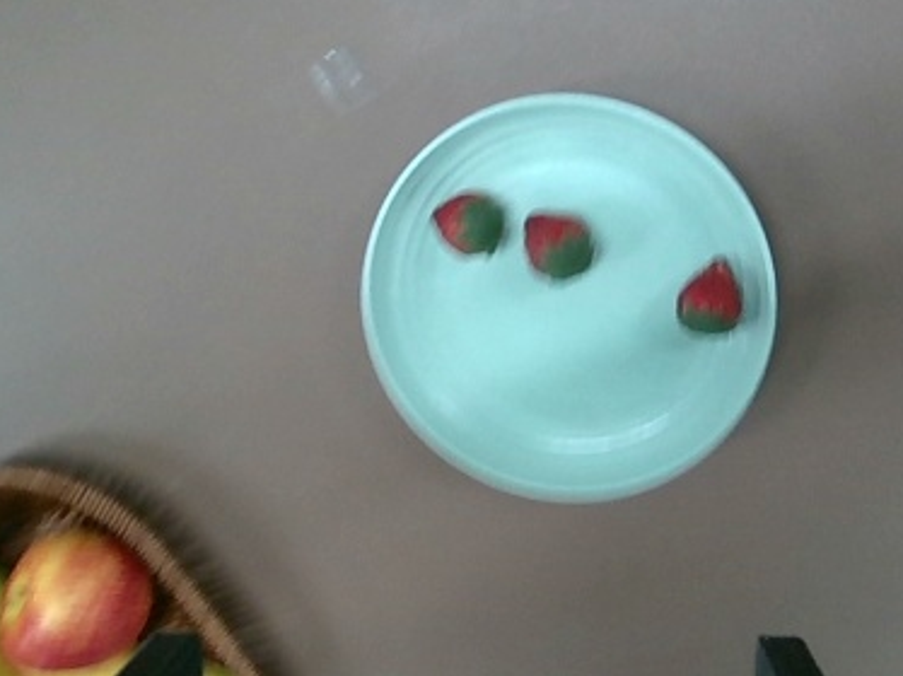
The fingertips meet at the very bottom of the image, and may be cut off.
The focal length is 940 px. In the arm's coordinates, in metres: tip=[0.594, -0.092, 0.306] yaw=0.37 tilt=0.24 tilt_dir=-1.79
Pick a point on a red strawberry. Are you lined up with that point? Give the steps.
Red strawberry: at (713, 298)
Spot straight below the gripper: (605, 249)
Error right in the picture ≈ 0.051 m
Error up in the picture ≈ -0.017 m
Picture right, in the arm's axes = (cos(yaw), sin(yaw)) = (cos(0.37), sin(0.37)) = (0.932, 0.362)
Picture up, in the arm's axes = (-sin(yaw), cos(yaw)) = (-0.362, 0.932)
Move = error right × picture right + error up × picture up = 0.051 × (0.932, 0.362) + (-0.017) × (-0.362, 0.932) = (0.054, 0.003) m
Goal = tip + move = (0.594, -0.092) + (0.054, 0.003) = (0.648, -0.089) m
Distance to move = √(0.054² + 0.003²) = 0.054 m
Lined up (within 0.02 m)? 0.054 ≥ 0.02, so no
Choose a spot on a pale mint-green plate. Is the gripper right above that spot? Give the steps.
Pale mint-green plate: at (568, 389)
Spot straight below the gripper: (605, 249)
Error right in the picture ≈ -0.020 m
Error up in the picture ≈ -0.073 m
Picture right, in the arm's axes = (cos(yaw), sin(yaw)) = (cos(0.37), sin(0.37)) = (0.932, 0.362)
Picture up, in the arm's axes = (-sin(yaw), cos(yaw)) = (-0.362, 0.932)
Move = error right × picture right + error up × picture up = -0.020 × (0.932, 0.362) + (-0.073) × (-0.362, 0.932) = (0.008, -0.075) m
Goal = tip + move = (0.594, -0.092) + (0.008, -0.075) = (0.602, -0.167) m
Distance to move = √(0.008² + (-0.075)²) = 0.075 m
Lined up (within 0.02 m)? 0.075 ≥ 0.02, so no
